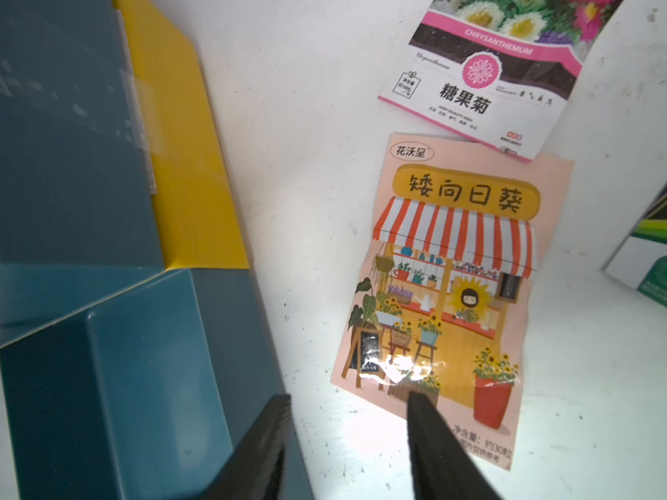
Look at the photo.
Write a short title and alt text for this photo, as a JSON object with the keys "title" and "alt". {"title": "Packets beside a blue container", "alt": "Illustrated packets with flower pictures lie on a white surface next to a dark blue container with a yellow part, with dark gripper fingertips at the bottom edge."}
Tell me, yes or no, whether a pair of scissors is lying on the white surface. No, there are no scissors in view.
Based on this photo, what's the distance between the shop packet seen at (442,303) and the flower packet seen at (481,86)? 14.1 cm.
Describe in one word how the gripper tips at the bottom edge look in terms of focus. Blurry
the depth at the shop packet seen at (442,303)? 18.7 cm.
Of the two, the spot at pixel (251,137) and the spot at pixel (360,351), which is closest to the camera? The spot at pixel (360,351).
